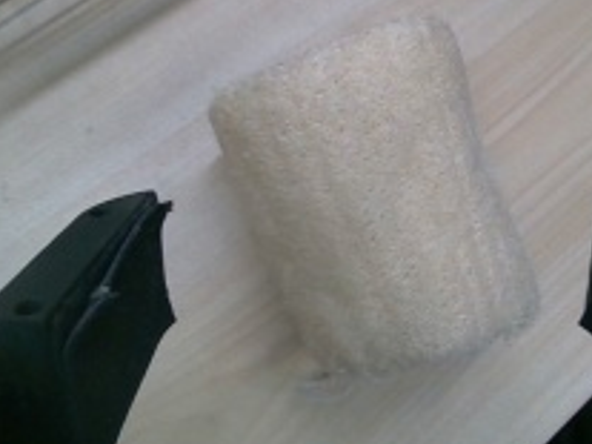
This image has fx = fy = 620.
Under 7 centimetres from the camera, pixel [361, 273]? (yes/no) Answer: No
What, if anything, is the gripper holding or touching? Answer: The gripper does not appear to be holding or touching anything.
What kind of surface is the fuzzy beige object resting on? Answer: It is resting on a pale surface with a wood-grain look.
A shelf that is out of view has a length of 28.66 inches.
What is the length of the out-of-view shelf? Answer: The shelf is 28.66 inches long.
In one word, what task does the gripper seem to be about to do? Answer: Grasping
Please report the distance between the lens and the roll located at [370, 196]. A rough figure will do. Say it as you would aloud. Answer: Thirteen centimetres
